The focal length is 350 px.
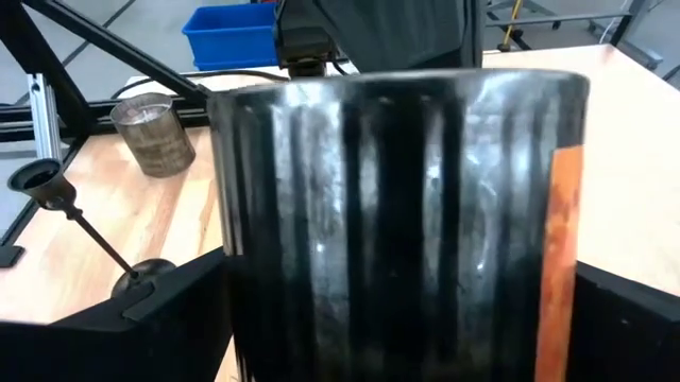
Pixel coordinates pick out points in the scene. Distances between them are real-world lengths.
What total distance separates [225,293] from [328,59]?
1.562 ft

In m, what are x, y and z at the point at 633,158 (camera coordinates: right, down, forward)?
(0.216, -0.026, 0.251)

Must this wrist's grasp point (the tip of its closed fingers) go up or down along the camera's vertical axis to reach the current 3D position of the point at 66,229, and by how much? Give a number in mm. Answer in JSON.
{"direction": "down", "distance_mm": 26}

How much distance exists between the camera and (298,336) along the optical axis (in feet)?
0.21

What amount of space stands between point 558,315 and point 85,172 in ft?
1.96

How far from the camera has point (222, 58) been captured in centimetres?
207.3

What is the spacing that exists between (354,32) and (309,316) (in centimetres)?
7.8

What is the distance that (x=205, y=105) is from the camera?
1.770ft

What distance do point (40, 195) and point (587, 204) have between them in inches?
14.50

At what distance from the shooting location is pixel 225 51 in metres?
2.04

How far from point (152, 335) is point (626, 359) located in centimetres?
8.8

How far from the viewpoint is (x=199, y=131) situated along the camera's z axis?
54.9 cm

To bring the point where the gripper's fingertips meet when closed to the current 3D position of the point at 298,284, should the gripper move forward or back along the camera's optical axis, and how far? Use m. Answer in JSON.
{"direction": "back", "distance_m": 0.048}

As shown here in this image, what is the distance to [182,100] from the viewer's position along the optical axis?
570 millimetres

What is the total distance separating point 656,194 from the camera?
226 millimetres

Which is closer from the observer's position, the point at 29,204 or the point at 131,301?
the point at 131,301

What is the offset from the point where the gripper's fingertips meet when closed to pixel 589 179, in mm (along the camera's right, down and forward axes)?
(163, -28, 129)

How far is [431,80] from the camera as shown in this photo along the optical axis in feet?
0.15

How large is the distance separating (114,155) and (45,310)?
0.817 feet

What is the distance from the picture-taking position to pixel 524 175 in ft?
0.17

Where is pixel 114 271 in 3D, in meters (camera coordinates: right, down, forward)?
(-0.252, 0.086, 0.376)

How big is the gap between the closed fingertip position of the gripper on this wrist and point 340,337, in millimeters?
50

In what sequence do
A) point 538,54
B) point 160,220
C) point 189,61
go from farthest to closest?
point 189,61
point 160,220
point 538,54

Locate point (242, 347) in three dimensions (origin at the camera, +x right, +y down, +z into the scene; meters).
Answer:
(-0.022, 0.034, 0.076)

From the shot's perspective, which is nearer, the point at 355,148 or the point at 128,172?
the point at 355,148

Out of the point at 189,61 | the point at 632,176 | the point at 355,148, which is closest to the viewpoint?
the point at 355,148

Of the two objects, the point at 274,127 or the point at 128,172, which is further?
the point at 128,172
